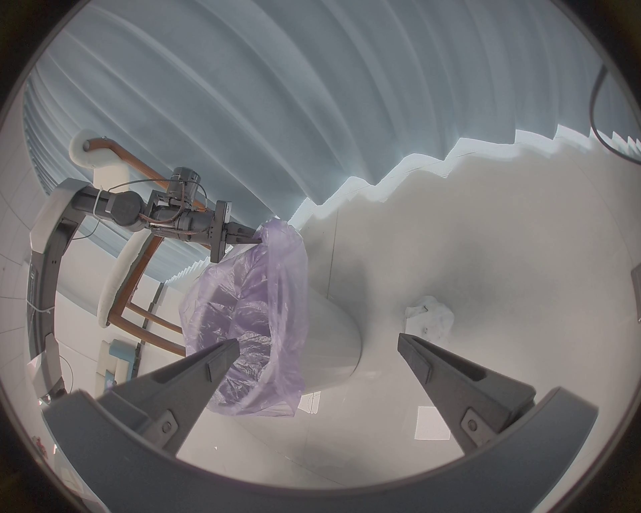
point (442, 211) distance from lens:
35 cm
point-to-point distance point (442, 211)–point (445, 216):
2 cm
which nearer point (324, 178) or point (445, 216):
Point (445, 216)
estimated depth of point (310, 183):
55 cm
